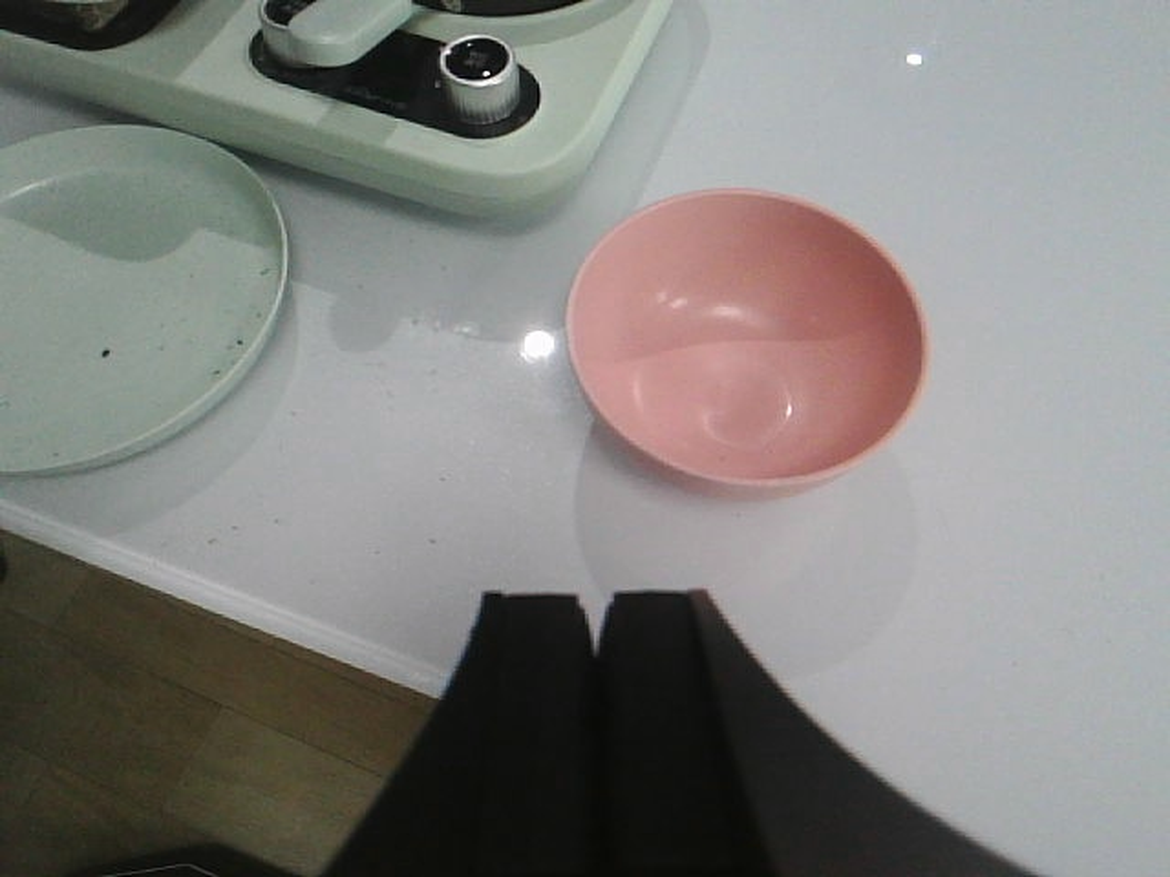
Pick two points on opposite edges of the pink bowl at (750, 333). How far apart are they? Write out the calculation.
True size ≈ 13.1 cm
Edges: (567, 316), (924, 361)
Size in pixels = √((924 − 567)² + (361 − 316)²) = 360 px
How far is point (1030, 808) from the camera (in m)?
0.307
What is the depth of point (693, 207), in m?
0.370
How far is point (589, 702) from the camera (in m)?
0.091
